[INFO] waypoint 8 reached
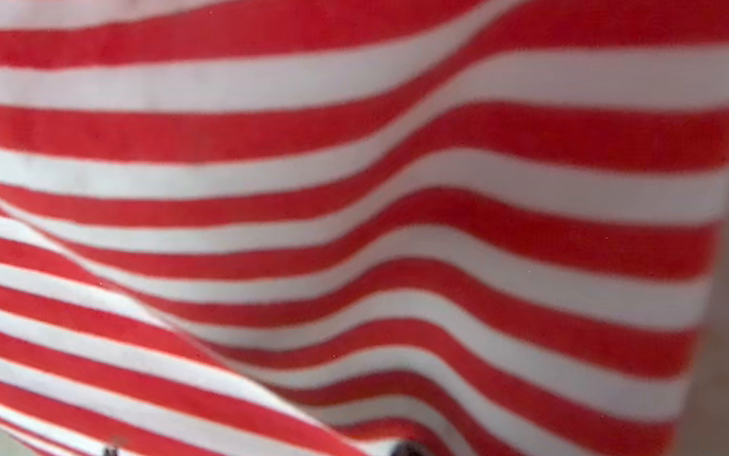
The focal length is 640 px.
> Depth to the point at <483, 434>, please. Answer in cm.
9.2cm
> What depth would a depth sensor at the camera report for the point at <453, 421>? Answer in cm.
9.4cm
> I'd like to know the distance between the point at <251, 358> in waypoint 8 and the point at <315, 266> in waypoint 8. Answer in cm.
2.3cm
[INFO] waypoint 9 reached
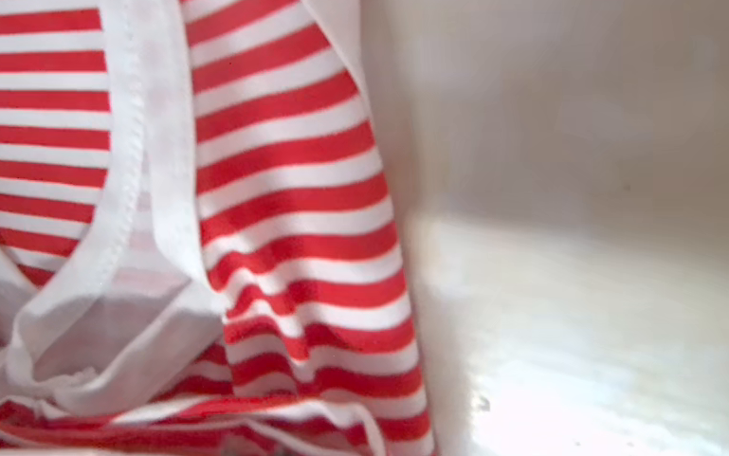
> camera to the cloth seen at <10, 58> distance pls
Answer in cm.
14.9cm
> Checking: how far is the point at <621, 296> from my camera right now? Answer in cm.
12.0cm
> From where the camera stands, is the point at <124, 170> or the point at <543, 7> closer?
the point at <543, 7>
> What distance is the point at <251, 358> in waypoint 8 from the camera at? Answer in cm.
10.6cm
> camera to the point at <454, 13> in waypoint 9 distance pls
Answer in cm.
11.3cm
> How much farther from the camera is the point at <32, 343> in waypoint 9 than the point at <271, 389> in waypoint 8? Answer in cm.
5.6cm
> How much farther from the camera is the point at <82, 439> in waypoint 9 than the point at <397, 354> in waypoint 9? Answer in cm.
2.8cm
